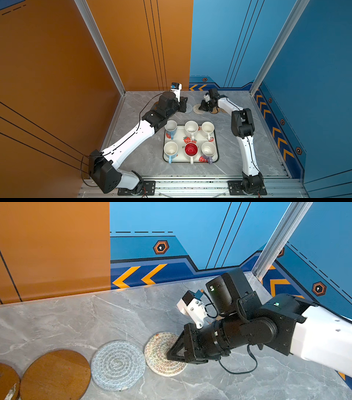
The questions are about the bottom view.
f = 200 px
Q1. Across, is the grey woven round at pixel column 118, row 365 bigger than 7 centimeters? (Y/N)
A1. Y.

Q2. Checking: how far is the cream woven round at pixel column 160, row 360 from my camera right now, in cm?
A2. 44.8 centimeters from the camera.

